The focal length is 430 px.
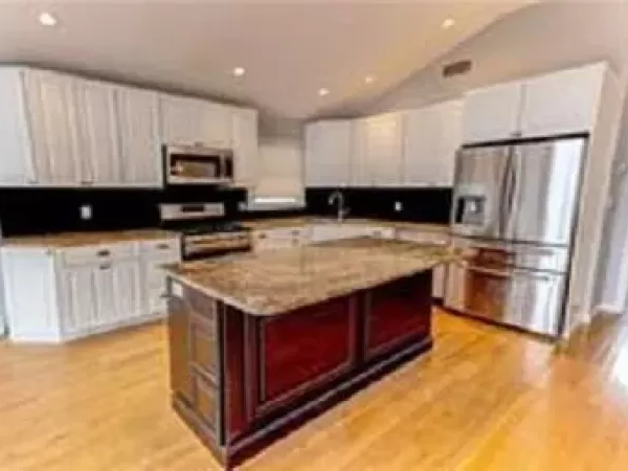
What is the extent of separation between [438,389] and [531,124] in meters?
2.56

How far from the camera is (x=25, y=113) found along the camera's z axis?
3423 millimetres

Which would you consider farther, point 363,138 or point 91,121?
point 363,138

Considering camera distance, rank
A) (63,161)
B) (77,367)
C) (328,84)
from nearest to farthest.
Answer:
(77,367)
(63,161)
(328,84)

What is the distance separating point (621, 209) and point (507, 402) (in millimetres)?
3165

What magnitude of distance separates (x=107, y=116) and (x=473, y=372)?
3871 millimetres

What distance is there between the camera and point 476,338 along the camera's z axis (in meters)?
3.99

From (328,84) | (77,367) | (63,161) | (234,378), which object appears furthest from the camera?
(328,84)

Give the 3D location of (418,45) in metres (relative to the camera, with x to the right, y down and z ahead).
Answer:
(1.15, -2.12, 4.85)

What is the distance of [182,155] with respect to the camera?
4.55 m

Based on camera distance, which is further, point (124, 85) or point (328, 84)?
point (328, 84)

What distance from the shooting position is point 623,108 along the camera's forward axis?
175 inches

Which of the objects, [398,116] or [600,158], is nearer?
[600,158]

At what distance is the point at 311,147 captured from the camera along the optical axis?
241 inches

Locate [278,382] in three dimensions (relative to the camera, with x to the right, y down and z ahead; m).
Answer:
(-0.20, 0.84, 2.42)

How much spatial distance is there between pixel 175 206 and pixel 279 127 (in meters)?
2.00

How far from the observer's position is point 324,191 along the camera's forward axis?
6.27 meters

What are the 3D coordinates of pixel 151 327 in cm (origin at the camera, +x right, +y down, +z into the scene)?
(-158, 89, 405)

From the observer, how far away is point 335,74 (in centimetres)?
503

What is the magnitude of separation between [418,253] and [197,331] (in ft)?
5.63

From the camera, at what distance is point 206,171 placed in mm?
4772

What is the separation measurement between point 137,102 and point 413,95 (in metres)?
3.47

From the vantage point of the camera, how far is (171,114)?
4.41 m
